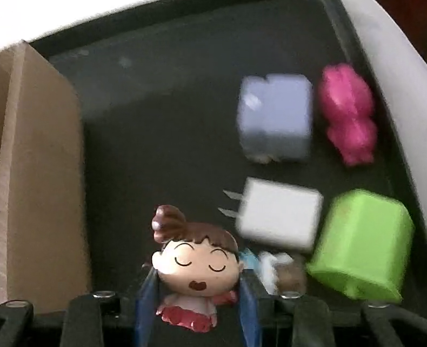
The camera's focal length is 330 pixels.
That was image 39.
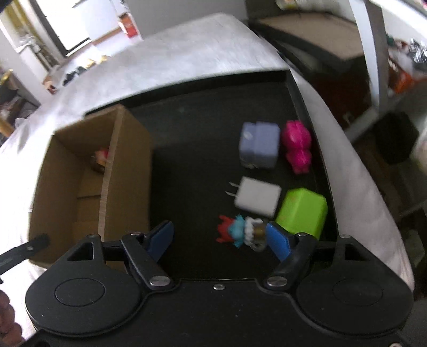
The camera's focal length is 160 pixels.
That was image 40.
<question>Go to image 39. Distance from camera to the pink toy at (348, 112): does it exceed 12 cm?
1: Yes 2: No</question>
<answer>1: Yes</answer>
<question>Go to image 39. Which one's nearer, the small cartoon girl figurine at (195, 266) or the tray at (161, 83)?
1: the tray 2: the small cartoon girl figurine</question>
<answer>2: the small cartoon girl figurine</answer>
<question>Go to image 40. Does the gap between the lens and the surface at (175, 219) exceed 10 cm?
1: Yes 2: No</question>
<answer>1: Yes</answer>
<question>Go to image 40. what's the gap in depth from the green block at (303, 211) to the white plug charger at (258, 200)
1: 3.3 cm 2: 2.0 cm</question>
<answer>1: 3.3 cm</answer>
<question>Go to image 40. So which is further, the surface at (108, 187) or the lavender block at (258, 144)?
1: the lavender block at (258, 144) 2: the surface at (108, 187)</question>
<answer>1: the lavender block at (258, 144)</answer>
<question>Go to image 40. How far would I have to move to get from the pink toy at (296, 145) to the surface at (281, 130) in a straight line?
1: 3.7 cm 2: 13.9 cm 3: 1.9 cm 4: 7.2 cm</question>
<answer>1: 3.7 cm</answer>
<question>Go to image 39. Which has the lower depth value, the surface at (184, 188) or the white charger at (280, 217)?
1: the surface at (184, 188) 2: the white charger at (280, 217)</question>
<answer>2: the white charger at (280, 217)</answer>
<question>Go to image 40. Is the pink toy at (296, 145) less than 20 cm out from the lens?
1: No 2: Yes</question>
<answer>2: Yes</answer>
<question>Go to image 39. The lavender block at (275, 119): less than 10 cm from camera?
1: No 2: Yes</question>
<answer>1: No</answer>
